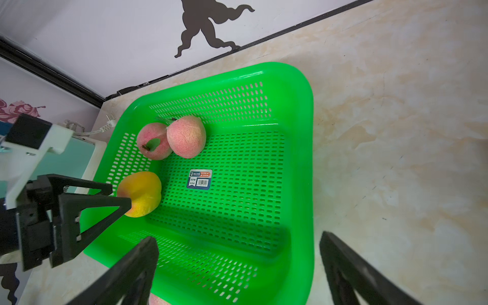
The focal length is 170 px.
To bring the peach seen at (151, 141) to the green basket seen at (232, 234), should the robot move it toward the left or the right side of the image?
Right.
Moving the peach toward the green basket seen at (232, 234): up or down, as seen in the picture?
Down.
